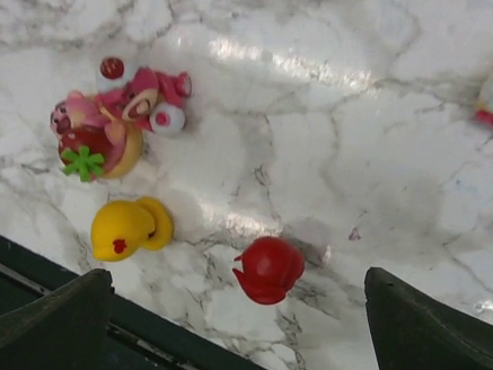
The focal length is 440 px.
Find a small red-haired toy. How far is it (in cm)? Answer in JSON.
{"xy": [272, 265], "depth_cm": 24.0}
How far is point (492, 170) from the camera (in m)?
0.235
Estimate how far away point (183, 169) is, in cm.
30.5
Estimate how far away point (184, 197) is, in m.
0.308
